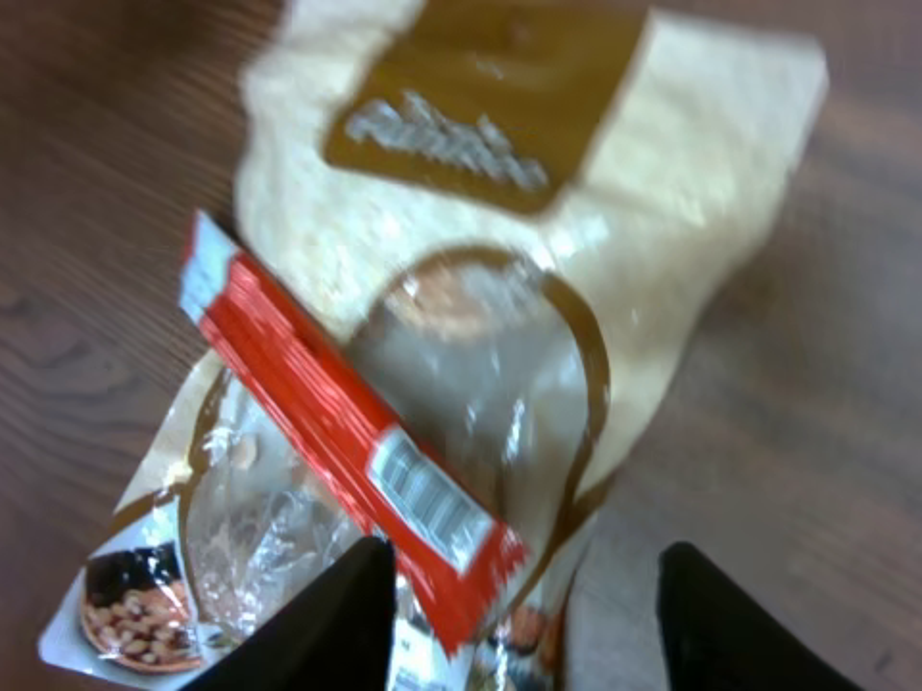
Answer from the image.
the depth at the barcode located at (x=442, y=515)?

13.3 cm.

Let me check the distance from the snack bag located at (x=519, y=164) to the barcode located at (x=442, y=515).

8.4 cm.

